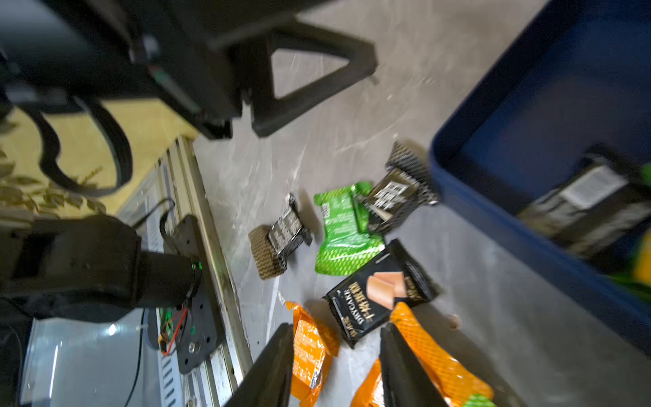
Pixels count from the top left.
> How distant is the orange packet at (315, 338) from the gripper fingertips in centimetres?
about 11.2 centimeters
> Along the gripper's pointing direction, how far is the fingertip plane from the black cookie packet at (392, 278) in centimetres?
about 7.7 centimeters
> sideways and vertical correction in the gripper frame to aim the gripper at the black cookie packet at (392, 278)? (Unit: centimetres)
4.8 centimeters to the right, 4.4 centimeters down
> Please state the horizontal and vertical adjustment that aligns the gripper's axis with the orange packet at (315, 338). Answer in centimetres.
1.4 centimeters to the left, 9.2 centimeters down
